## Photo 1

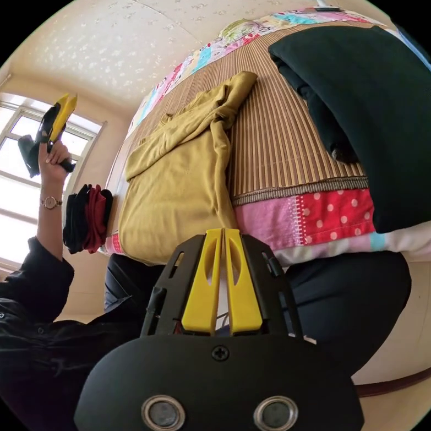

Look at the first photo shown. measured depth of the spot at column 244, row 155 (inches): 13
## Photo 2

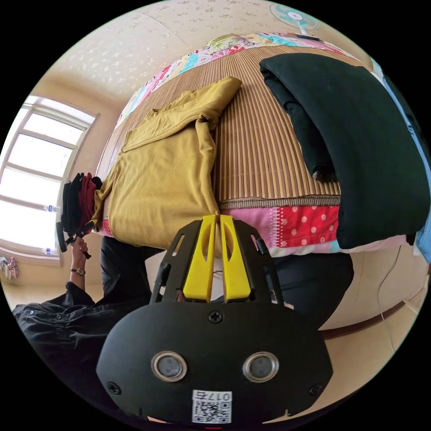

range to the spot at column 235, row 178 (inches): 11
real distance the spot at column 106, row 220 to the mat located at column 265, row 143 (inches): 33
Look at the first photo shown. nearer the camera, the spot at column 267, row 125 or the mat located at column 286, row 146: mat located at column 286, row 146
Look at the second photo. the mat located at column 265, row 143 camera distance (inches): 10
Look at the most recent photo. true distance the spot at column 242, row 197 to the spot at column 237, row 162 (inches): 3
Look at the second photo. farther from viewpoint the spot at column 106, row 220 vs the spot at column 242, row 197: spot at column 106, row 220
